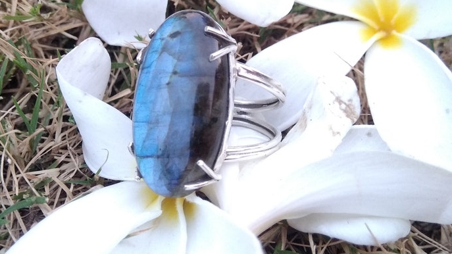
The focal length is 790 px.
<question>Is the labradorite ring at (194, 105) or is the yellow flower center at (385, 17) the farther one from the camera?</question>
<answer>the yellow flower center</answer>
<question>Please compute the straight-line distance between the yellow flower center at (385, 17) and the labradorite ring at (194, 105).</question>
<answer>5.6cm</answer>
